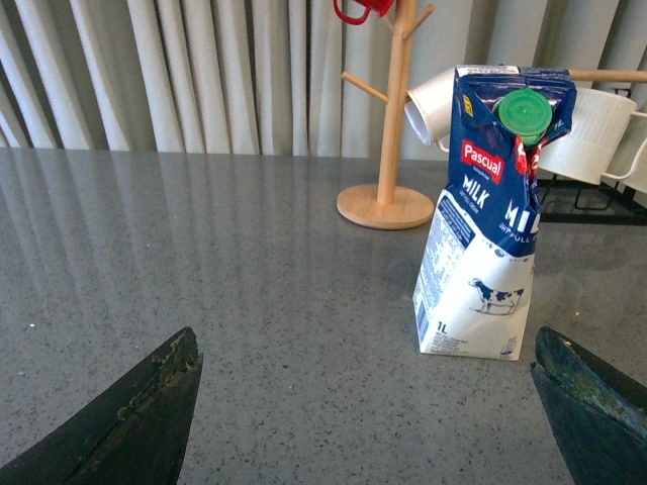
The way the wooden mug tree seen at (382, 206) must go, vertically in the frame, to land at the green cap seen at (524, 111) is up.
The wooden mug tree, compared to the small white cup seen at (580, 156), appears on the left side in the image.
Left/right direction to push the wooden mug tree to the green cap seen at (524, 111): right.
